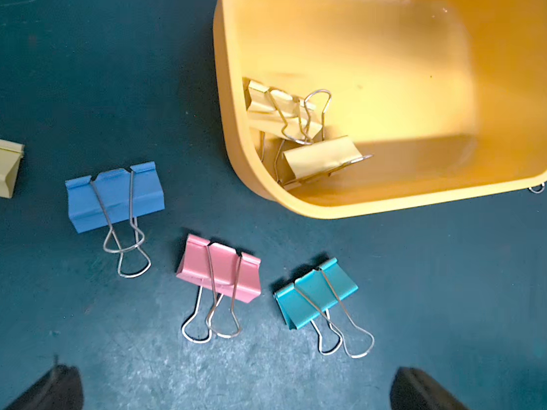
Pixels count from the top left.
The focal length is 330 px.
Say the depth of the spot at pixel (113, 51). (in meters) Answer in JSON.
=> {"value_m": 0.189}
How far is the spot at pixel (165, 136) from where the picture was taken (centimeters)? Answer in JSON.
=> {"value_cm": 20.1}
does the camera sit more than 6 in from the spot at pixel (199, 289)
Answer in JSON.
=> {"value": true}
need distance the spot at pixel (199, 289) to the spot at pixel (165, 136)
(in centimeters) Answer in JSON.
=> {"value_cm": 9.3}
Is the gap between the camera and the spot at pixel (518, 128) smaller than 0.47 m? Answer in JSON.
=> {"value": true}
